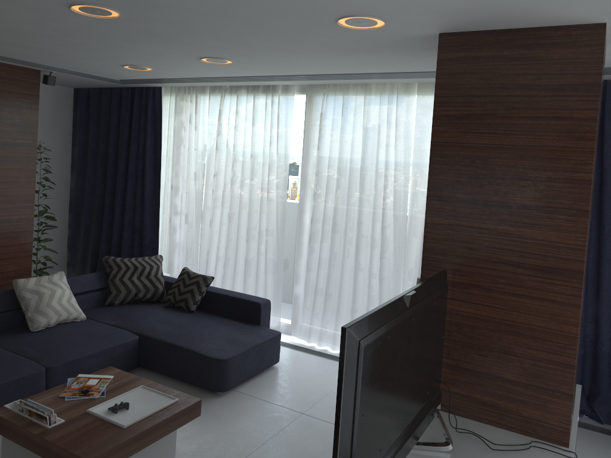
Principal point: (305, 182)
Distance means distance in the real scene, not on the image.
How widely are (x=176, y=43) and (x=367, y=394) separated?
2.68 m

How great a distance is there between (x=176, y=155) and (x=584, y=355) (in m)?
4.48

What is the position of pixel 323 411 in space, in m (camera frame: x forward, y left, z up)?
(3.83, -0.13, -1.67)

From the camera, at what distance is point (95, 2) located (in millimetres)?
2711

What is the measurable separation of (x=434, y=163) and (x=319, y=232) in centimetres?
245

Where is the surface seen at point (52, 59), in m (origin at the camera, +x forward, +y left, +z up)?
(4.63, 2.22, 1.08)

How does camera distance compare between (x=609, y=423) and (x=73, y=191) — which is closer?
(x=609, y=423)

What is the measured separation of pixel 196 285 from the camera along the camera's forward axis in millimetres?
5003

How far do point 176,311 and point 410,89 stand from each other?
2952 mm

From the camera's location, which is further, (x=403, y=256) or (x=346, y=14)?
(x=403, y=256)

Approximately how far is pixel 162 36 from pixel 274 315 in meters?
3.17

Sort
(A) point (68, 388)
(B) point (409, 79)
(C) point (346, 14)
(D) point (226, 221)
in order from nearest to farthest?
(C) point (346, 14)
(A) point (68, 388)
(B) point (409, 79)
(D) point (226, 221)

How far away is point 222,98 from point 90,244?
2688 millimetres

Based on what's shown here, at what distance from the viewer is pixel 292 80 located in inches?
193

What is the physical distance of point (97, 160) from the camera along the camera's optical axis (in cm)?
671

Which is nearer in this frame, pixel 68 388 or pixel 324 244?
pixel 68 388

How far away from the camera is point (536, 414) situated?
263 centimetres

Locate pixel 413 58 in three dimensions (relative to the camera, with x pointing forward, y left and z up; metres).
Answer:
(3.57, -0.73, 0.84)

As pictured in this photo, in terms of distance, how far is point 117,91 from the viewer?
21.3ft

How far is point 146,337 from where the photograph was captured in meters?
4.30

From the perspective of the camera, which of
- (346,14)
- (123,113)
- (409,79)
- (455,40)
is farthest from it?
(123,113)

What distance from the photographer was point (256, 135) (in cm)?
554

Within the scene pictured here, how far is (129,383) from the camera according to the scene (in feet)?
10.9
